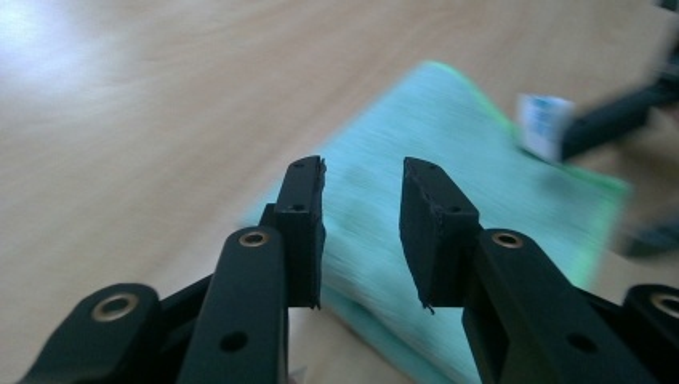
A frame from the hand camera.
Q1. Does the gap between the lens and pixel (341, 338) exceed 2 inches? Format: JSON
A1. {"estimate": true}

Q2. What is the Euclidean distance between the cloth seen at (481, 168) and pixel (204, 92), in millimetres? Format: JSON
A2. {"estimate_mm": 155}

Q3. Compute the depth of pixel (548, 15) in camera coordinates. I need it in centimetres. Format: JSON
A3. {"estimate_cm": 28.4}

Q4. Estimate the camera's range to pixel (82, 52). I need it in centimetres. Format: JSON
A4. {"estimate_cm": 20.0}

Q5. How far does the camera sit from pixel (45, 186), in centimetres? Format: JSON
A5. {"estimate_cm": 15.3}

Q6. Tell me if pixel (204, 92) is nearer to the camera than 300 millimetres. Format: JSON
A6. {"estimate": true}

